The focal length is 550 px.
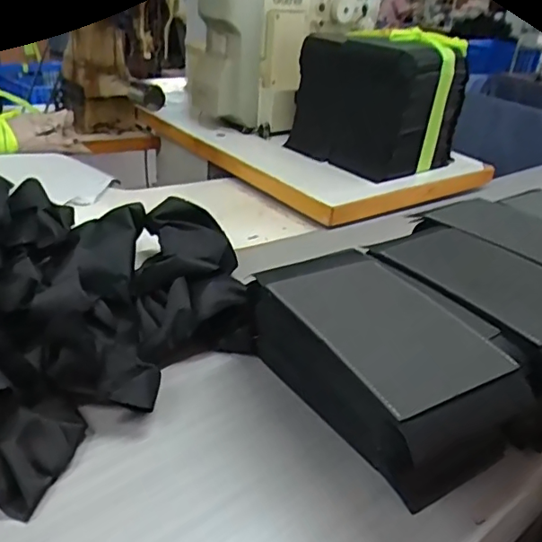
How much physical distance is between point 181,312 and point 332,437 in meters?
0.232

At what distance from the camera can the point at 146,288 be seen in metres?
0.750

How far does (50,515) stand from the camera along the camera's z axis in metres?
0.505

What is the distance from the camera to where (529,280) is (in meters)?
0.693

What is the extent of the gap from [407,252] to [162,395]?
43.3cm

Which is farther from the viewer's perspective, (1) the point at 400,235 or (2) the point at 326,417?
(1) the point at 400,235

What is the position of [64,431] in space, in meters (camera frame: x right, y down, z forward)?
(-0.207, 0.160, 0.553)

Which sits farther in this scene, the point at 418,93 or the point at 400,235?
the point at 418,93

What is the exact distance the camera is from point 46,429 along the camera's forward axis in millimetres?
545

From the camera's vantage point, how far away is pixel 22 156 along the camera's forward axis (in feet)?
4.162

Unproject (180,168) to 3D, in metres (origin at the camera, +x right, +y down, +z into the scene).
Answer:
(-0.252, -0.287, 1.547)

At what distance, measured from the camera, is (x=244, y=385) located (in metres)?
0.678

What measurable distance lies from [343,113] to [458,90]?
259mm

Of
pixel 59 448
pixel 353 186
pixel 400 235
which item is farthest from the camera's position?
pixel 353 186

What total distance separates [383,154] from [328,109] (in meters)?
0.193

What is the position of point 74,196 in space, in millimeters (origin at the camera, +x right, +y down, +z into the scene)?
(-394, -151, 1113)

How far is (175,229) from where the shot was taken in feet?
2.762

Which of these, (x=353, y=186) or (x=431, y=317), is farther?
(x=353, y=186)

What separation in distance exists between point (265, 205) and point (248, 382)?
0.586m

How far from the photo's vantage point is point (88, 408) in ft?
2.004

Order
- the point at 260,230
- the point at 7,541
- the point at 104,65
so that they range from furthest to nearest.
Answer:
1. the point at 104,65
2. the point at 260,230
3. the point at 7,541

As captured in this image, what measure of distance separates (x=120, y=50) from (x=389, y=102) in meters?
0.754

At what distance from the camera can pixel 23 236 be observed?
2.566 ft
